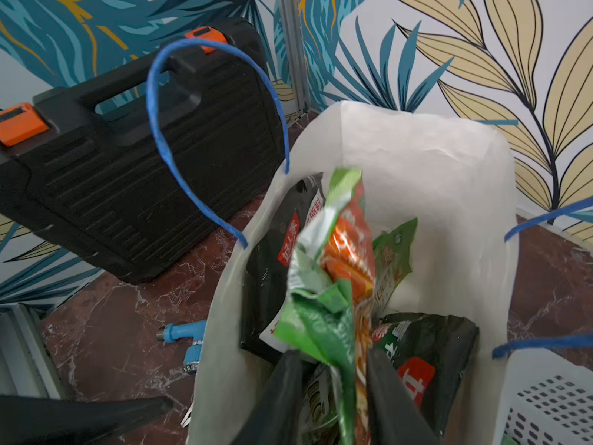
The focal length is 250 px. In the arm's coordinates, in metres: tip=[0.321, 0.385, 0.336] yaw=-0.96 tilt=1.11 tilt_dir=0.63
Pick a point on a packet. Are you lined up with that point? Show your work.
Packet: pixel (426, 345)
Going straight down, the gripper lands at: (335, 363)
Gap right in the picture ≈ 0.065 m
Gap up in the picture ≈ 0.024 m
Picture right, in the arm's axes = (cos(yaw), sin(yaw)) = (cos(-0.96), sin(-0.96)) = (0.574, -0.819)
Picture up, in the arm's axes = (-sin(yaw), cos(yaw)) = (0.819, 0.574)
Move = gap right * picture right + gap up * picture up = 0.065 * (0.574, -0.819) + 0.024 * (0.819, 0.574) = (0.057, -0.039) m
Goal = tip + move = (0.321, 0.385) + (0.057, -0.039) = (0.378, 0.346) m
Distance to move = sqrt(0.057^2 + (-0.039)^2) = 0.069 m
Lined up (within 0.02 m)? 0.069 >= 0.02, so no
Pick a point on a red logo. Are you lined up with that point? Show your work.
Red logo: pixel (291, 230)
Going straight down, the gripper lands at: (335, 363)
Gap right in the picture ≈ -0.043 m
Gap up in the picture ≈ 0.114 m
Picture right, in the arm's axes = (cos(yaw), sin(yaw)) = (cos(-0.96), sin(-0.96)) = (0.574, -0.819)
Picture up, in the arm's axes = (-sin(yaw), cos(yaw)) = (0.819, 0.574)
Move = gap right * picture right + gap up * picture up = -0.043 * (0.574, -0.819) + 0.114 * (0.819, 0.574) = (0.069, 0.101) m
Goal = tip + move = (0.321, 0.385) + (0.069, 0.101) = (0.390, 0.486) m
Distance to move = sqrt(0.069^2 + 0.101^2) = 0.122 m
Lined up (within 0.02 m)? 0.122 >= 0.02, so no
